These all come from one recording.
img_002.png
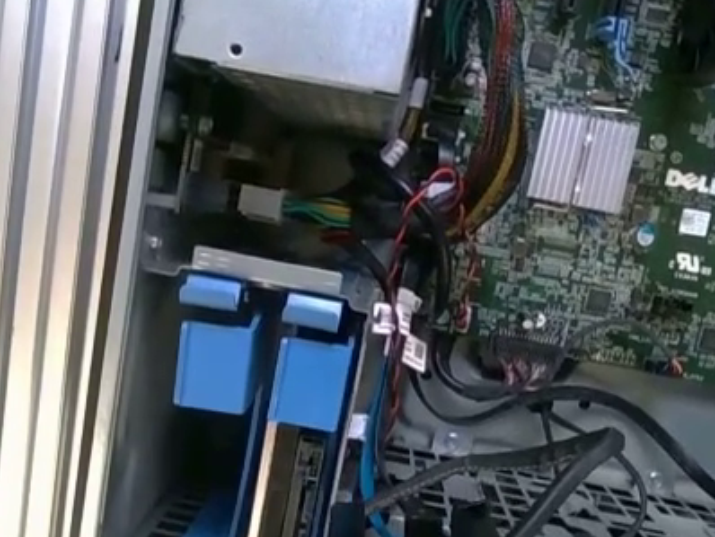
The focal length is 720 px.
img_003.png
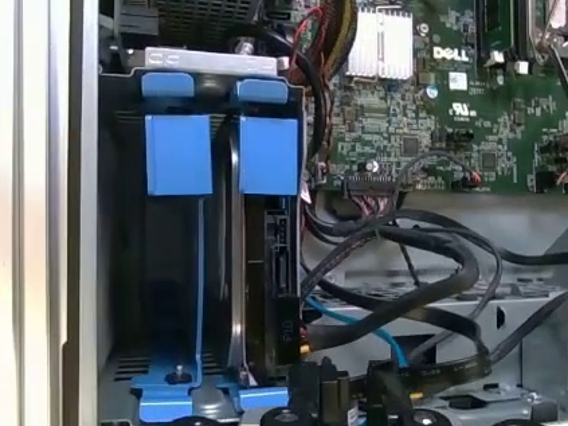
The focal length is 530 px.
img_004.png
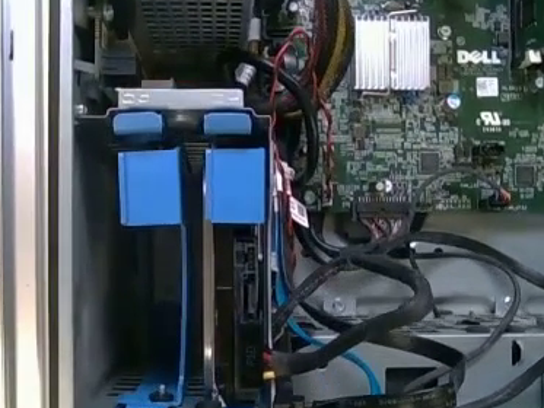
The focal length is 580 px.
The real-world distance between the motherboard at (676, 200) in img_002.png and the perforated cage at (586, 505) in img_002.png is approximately 0.148 metres.
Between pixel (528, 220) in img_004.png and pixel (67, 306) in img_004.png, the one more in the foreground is pixel (67, 306) in img_004.png.
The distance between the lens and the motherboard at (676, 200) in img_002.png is 0.336 metres.
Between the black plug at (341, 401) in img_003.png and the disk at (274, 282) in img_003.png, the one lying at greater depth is the disk.
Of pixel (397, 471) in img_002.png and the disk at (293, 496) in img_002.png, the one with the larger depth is pixel (397, 471) in img_002.png.
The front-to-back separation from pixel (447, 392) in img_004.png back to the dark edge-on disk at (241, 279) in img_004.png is 0.031 metres.
